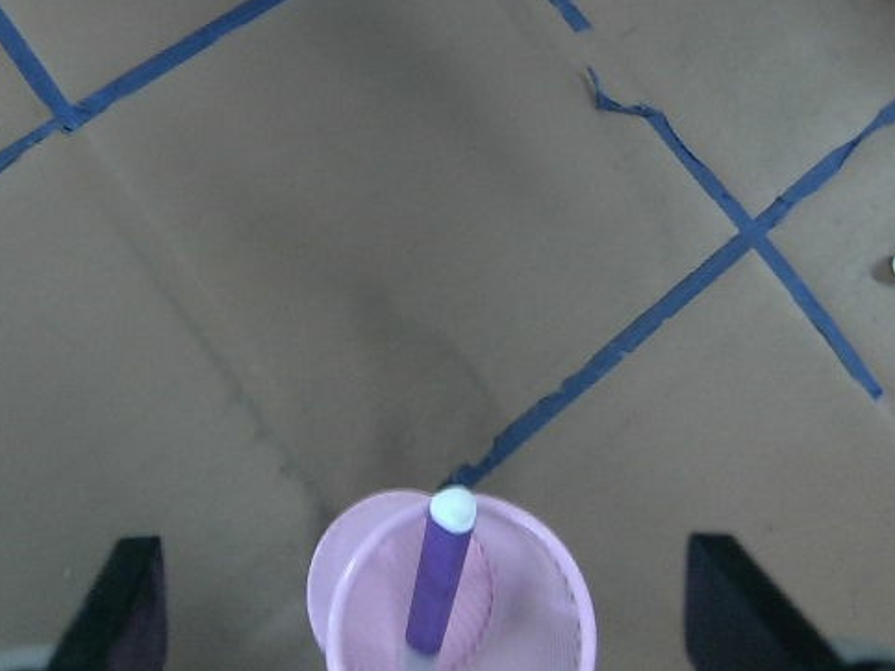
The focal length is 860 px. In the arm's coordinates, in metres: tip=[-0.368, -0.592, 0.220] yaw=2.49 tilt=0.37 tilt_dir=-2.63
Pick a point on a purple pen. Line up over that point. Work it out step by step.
Purple pen: pixel (454, 508)
Going straight down, the gripper lands at: (315, 481)
Gap right in the image ≈ 0.033 m
Gap up in the image ≈ -0.002 m
Image right, in the arm's axes = (cos(yaw), sin(yaw)) = (cos(2.49), sin(2.49)) = (-0.795, 0.606)
Image up, in the arm's axes = (-sin(yaw), cos(yaw)) = (-0.606, -0.795)
Move = gap right × image right + gap up × image up = 0.033 × (-0.795, 0.606) + (-0.002) × (-0.606, -0.795) = (-0.025, 0.022) m
New position = tip + move = (-0.368, -0.592) + (-0.025, 0.022) = (-0.393, -0.570) m
Length of the move = √((-0.025)² + 0.022²) = 0.033 m
Lined up to begin with (within 0.02 m)? 0.033 ≥ 0.02, so no
